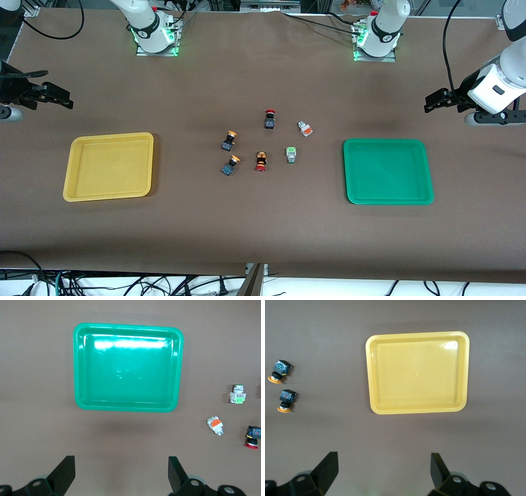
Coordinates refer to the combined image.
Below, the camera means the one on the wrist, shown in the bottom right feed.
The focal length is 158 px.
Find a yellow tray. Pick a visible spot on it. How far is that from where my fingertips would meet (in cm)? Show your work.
Where the fingertips would meet: at (386, 456), depth ~ 16.4 cm
Yellow tray: at (371, 373), depth ~ 52.8 cm
Forward = object depth - fingertip depth = 52.8 - 16.4 = 36.4 cm
Right of the fingertips ~ -7.1 cm
Down from the fingertips ~ -14.4 cm
Distance = sqrt(forward**2 + right**2 + down**2) = sqrt(36.4**2 + (-7.1)**2 + (-14.4)**2) = 39.8 cm
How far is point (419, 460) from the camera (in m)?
0.62
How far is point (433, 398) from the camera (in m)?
0.57
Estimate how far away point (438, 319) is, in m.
0.51
